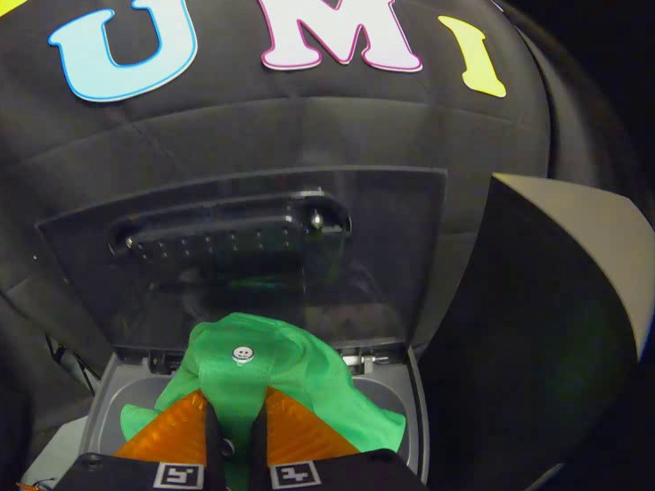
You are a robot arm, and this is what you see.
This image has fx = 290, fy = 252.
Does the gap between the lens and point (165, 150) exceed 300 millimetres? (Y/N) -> Y.
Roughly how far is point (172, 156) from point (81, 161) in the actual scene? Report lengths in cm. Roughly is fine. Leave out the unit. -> 20
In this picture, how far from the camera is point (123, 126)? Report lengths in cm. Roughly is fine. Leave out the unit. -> 42
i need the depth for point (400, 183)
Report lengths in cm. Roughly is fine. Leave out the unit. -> 20
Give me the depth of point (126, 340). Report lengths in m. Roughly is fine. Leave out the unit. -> 0.26
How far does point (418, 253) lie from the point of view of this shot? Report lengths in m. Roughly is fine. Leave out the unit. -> 0.24
